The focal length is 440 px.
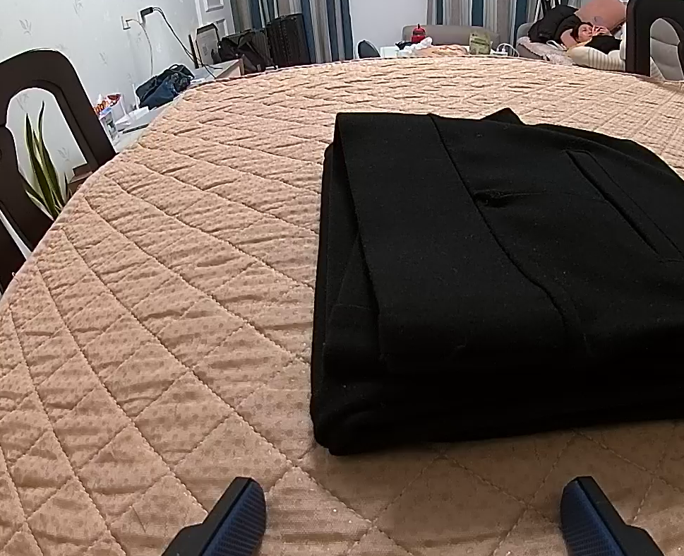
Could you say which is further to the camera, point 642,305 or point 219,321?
point 219,321

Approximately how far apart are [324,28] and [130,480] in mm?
4442

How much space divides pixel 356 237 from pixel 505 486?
105mm

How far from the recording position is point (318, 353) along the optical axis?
14.7 centimetres

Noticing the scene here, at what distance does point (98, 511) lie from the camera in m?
0.115

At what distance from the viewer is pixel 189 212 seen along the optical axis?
0.260 meters

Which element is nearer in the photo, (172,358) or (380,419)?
(380,419)

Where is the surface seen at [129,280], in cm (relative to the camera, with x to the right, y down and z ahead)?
(-11.5, -0.4, 21.5)

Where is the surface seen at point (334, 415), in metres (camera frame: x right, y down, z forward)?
(-0.003, 0.038, 0.118)

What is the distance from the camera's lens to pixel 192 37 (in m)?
2.802

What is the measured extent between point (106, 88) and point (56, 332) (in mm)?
2171

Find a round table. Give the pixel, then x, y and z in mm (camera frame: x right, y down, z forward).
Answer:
(133,387), at (-85, 39, 156)

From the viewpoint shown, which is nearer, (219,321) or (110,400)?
(110,400)

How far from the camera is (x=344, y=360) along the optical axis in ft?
0.397

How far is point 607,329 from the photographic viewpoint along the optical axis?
0.347ft

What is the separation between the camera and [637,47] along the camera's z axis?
53.5 cm

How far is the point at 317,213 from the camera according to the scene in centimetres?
23.3

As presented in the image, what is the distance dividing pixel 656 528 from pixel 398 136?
20.4cm
